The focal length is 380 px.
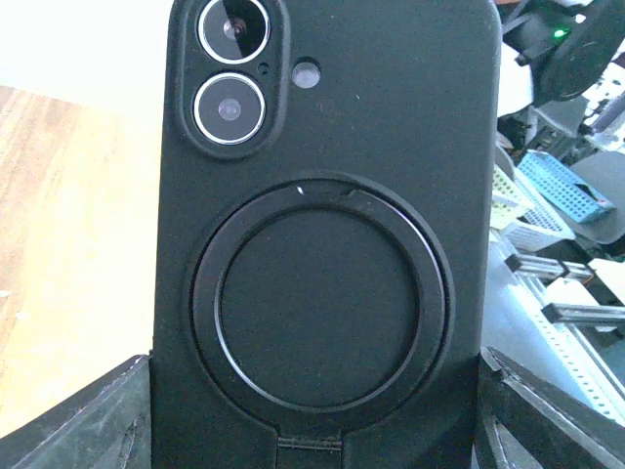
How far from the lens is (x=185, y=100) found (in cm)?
8.2

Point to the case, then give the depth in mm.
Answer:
(321, 245), 84 mm

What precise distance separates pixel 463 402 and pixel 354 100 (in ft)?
0.232

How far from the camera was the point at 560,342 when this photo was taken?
64.0 cm

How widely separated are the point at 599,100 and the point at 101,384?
3.811m

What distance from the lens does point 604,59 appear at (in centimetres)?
35.6

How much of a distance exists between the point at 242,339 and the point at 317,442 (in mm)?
28

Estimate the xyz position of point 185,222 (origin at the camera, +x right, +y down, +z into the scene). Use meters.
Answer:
(-0.028, -0.004, 0.084)

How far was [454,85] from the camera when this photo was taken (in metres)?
0.081

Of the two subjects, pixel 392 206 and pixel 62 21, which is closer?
pixel 392 206

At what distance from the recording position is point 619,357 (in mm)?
774

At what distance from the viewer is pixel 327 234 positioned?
0.084 metres

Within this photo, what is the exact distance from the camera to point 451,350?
0.275 ft

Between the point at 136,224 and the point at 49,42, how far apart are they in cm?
32.9

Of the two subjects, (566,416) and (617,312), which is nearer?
(566,416)

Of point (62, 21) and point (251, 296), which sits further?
point (62, 21)

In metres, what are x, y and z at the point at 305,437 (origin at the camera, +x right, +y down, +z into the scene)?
(-0.001, 0.044, 0.084)

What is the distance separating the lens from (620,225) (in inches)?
47.69
